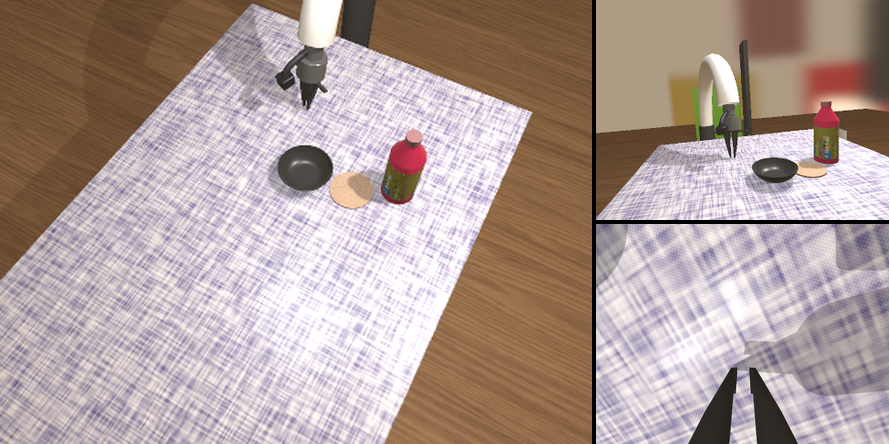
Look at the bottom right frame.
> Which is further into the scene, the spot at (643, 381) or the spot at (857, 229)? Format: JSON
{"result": "spot at (643, 381)"}
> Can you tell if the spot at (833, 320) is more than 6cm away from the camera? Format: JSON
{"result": true}
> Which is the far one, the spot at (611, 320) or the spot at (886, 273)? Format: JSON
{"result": "spot at (611, 320)"}
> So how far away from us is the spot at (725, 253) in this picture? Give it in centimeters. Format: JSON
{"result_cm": 8.7}
